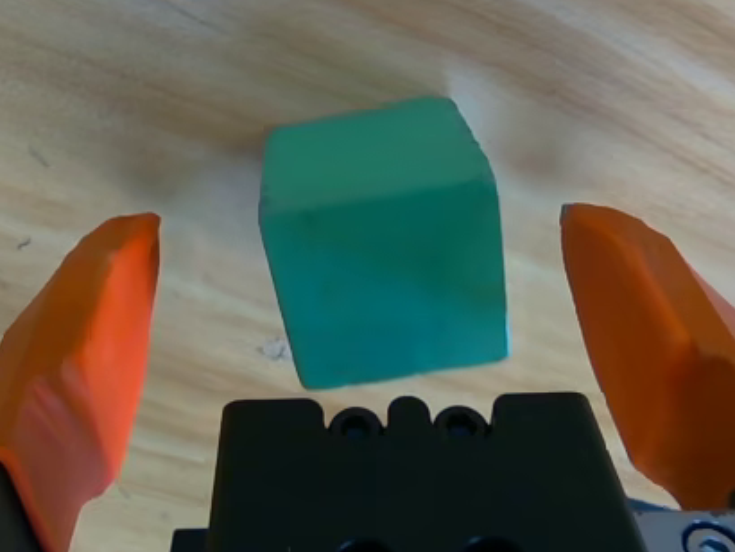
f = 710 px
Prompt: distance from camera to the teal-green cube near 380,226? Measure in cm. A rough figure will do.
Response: 12 centimeters

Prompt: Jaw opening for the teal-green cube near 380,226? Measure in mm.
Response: 40 millimeters

